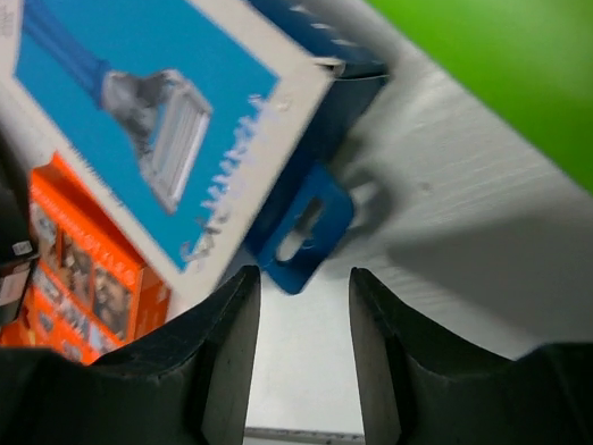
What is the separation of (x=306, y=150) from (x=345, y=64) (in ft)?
0.095

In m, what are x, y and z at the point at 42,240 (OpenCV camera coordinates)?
(-0.149, 0.010, 0.263)

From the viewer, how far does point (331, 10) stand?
0.470 feet

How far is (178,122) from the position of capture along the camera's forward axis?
0.154 meters

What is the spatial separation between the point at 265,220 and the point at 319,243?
0.071ft

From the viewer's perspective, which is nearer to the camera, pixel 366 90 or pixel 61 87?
pixel 366 90

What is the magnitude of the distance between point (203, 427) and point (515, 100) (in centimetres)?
11.0

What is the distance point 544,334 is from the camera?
0.439 ft

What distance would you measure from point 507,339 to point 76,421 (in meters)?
0.134

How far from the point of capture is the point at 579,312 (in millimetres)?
126

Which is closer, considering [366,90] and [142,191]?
[366,90]

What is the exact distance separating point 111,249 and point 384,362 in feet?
0.580

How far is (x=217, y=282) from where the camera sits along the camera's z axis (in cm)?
16.6

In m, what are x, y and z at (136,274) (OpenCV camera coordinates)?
(-0.076, 0.025, 0.215)

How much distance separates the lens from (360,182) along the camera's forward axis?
15.6 centimetres

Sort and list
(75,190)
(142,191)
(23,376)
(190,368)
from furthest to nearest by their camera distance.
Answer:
(75,190) > (142,191) > (190,368) > (23,376)

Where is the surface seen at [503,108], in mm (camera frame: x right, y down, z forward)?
(58, -32, 122)

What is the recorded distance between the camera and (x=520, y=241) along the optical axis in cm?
13.0

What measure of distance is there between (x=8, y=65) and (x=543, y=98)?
226mm

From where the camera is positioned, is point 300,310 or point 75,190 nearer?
point 300,310

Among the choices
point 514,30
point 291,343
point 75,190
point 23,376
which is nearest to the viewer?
point 23,376

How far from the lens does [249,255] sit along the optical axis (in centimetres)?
17.0

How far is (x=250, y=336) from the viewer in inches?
5.24
